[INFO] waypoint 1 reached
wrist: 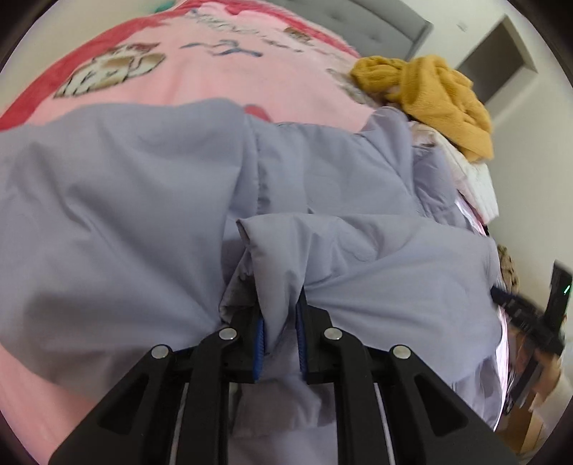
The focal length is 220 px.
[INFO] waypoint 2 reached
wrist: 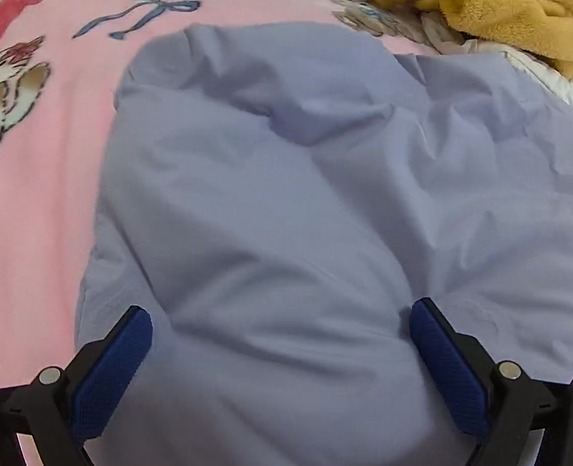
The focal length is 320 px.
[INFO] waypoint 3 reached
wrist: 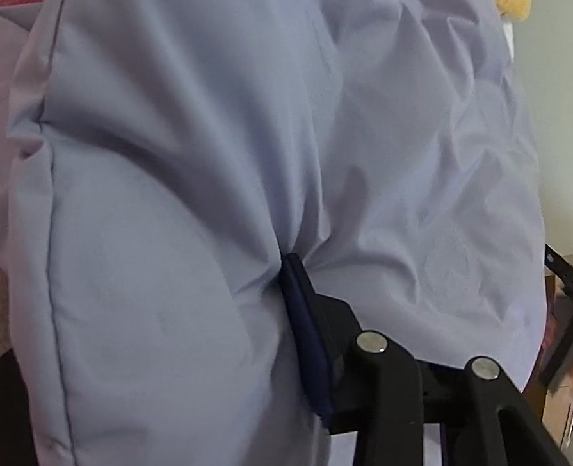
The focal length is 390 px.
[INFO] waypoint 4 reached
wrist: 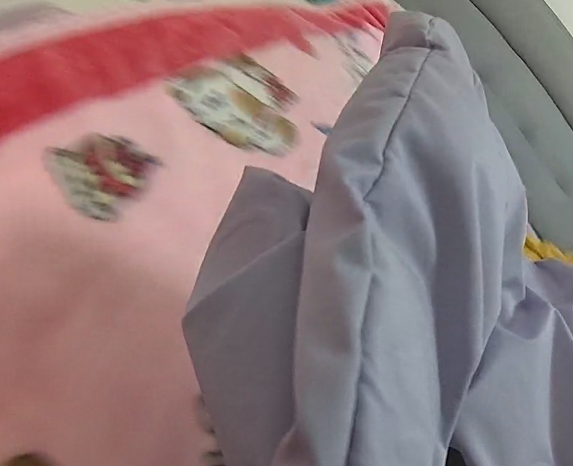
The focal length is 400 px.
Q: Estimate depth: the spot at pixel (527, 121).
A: The spot at pixel (527, 121) sits about 144.9 centimeters away.
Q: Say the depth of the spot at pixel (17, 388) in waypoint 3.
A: Looks like 6.0 centimeters.
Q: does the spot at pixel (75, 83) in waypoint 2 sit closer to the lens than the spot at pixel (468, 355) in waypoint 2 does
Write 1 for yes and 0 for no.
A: 0
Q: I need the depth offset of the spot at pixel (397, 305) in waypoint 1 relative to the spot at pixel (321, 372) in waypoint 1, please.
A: That's about 6.6 centimeters.
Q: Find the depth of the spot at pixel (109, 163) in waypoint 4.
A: 37.5 centimeters from the camera.
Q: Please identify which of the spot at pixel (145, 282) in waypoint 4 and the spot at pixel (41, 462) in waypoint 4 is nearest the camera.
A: The spot at pixel (41, 462) in waypoint 4 is closest.
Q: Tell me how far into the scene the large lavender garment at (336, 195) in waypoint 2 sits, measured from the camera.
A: The depth is 13.1 centimeters.
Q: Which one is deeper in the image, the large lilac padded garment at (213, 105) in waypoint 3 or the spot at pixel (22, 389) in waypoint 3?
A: The large lilac padded garment at (213, 105) in waypoint 3 is deeper.
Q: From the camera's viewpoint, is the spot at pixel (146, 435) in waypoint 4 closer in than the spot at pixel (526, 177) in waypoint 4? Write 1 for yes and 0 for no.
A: 1
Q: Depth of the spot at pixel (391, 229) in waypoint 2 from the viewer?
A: The spot at pixel (391, 229) in waypoint 2 sits about 12.4 centimeters away.
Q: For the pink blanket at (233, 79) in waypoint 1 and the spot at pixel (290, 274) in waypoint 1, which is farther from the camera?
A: Looks like the pink blanket at (233, 79) in waypoint 1.
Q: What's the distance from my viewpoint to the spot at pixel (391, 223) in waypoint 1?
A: About 15.4 centimeters from the camera.
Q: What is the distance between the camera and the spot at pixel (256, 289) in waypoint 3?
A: Around 10.4 centimeters.
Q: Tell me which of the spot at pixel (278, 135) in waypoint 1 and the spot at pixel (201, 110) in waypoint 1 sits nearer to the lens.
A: It looks like the spot at pixel (201, 110) in waypoint 1 is nearer.
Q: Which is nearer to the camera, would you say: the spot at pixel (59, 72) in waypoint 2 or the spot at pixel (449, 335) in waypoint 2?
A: the spot at pixel (449, 335) in waypoint 2
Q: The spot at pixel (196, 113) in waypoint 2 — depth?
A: About 13.2 centimeters from the camera.
